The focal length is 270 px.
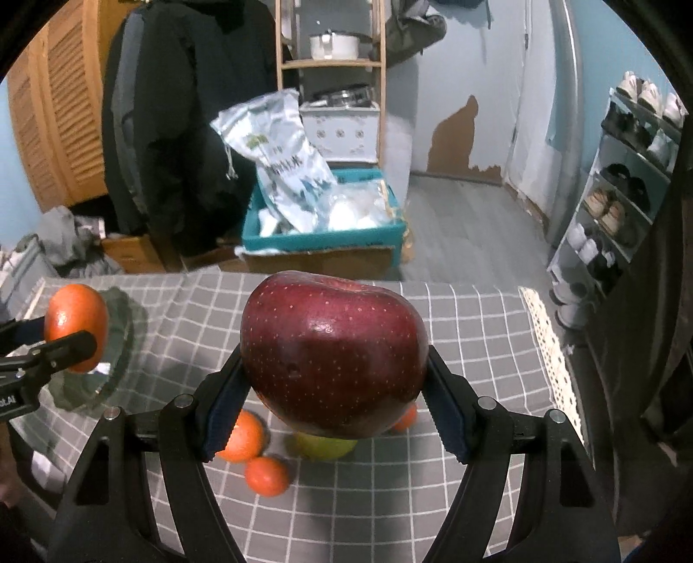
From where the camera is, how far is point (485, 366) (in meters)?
0.31

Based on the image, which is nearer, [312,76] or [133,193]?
[133,193]

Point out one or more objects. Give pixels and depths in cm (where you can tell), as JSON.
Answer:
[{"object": "dark red apple", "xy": [333, 353], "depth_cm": 7.5}, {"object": "orange", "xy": [75, 326]}]

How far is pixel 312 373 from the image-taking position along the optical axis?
76mm

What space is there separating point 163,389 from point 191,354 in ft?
0.22

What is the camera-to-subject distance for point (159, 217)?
1.895 ft

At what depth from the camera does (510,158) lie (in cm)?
138.8

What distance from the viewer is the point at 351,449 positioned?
10.19 inches

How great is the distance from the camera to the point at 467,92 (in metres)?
1.14

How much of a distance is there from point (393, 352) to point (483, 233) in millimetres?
1301

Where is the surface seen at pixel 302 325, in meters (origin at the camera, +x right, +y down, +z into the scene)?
(-0.010, 0.013, 0.078)

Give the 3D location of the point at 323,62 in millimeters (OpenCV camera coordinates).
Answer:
(-31, -602, 557)

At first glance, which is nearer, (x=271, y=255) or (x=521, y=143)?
(x=271, y=255)

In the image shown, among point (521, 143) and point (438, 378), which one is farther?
point (521, 143)

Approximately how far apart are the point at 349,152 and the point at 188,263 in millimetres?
667

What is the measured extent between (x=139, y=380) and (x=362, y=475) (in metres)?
0.31

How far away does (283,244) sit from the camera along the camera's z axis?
1.805ft

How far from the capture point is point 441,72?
3.536 ft
